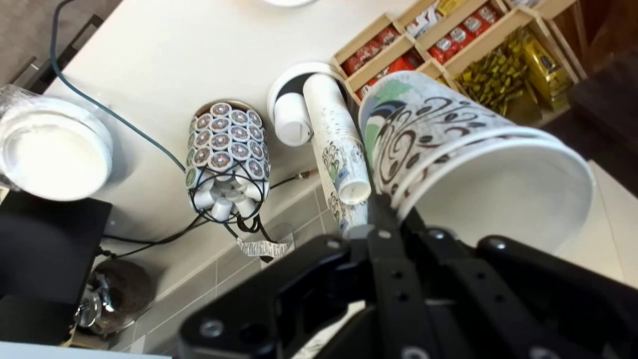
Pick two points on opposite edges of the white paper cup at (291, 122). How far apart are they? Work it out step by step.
Physical size: about 13.1 cm
Edges: (285, 94), (297, 145)
Size in the image = sqrt((297 - 285)^2 + (145 - 94)^2) = 52 px
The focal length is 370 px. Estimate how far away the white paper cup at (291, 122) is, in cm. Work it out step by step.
Distance = focal length * physical size / size in the image = 370 * 13.1 / 52 = 93.2 cm
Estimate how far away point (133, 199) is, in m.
1.074
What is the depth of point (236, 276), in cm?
105.8
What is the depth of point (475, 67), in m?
0.619
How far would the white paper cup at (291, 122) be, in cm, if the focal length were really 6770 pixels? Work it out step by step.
Distance = focal length * physical size / size in the image = 6770 * 13.1 / 52 = 1705.5 cm
